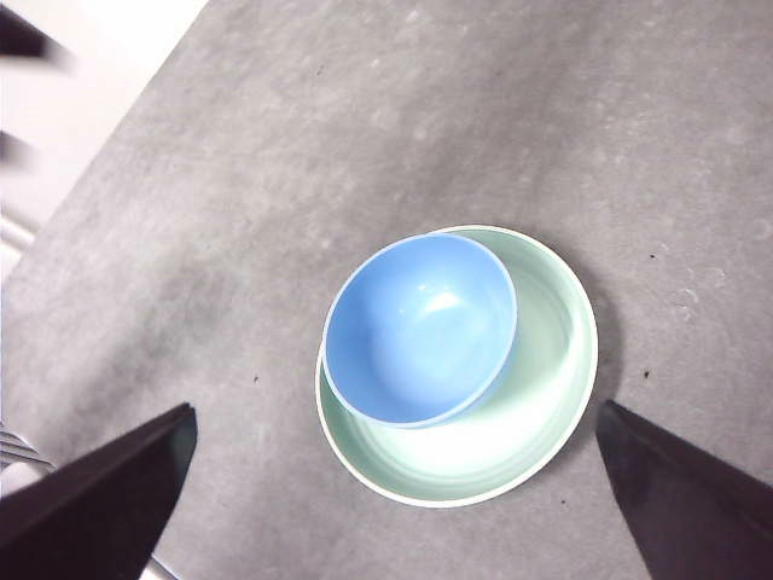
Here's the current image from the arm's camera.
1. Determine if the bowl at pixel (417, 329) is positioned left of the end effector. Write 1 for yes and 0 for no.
0
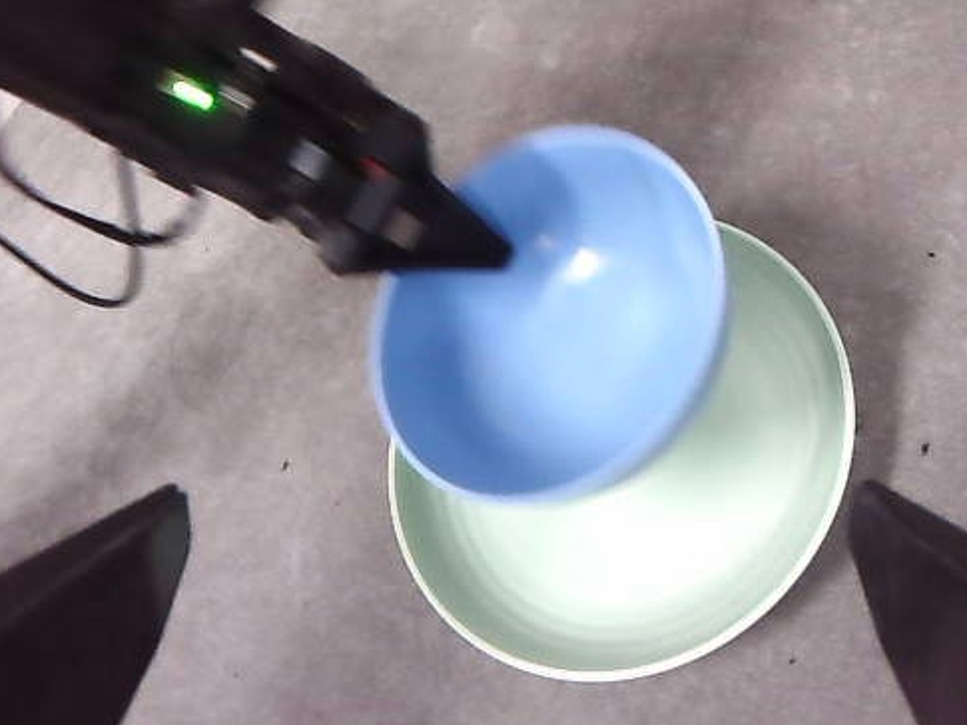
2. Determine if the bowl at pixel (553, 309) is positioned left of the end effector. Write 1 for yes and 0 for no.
0
